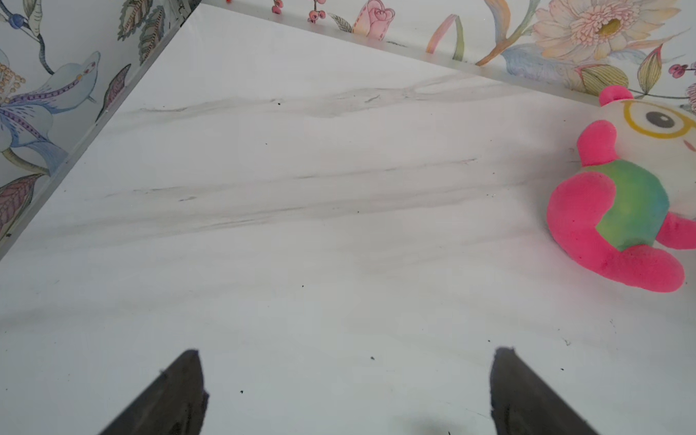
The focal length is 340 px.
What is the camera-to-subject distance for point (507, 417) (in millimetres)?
92

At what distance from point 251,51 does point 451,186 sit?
0.290 meters

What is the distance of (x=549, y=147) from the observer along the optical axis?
389 mm

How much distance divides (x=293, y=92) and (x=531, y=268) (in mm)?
307

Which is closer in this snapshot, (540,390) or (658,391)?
(540,390)

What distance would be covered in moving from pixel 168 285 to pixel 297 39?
311 millimetres

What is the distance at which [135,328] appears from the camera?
0.954 ft

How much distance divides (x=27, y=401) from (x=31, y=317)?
58 mm

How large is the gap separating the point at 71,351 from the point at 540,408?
1.095 ft

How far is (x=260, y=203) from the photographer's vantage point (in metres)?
0.339

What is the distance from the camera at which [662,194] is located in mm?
289

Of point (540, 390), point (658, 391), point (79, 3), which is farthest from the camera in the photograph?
point (79, 3)

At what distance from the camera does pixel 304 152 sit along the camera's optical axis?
36.5 cm

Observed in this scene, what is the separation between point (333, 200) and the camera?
34.5 centimetres

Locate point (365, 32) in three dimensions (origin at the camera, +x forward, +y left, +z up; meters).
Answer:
(0.462, -0.024, 0.246)

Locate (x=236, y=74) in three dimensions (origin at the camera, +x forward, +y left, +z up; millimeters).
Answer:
(401, 135, 163)

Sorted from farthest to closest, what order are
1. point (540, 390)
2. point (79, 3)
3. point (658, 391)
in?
point (79, 3) → point (658, 391) → point (540, 390)

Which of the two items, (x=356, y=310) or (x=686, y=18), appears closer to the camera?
(x=356, y=310)

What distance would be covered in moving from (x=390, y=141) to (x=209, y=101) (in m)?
0.210

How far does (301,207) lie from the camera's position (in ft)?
1.114

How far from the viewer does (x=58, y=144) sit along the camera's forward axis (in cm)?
38.4

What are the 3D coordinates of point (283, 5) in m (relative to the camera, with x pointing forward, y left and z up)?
(0.460, 0.091, 0.282)

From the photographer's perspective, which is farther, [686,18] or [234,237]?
[686,18]
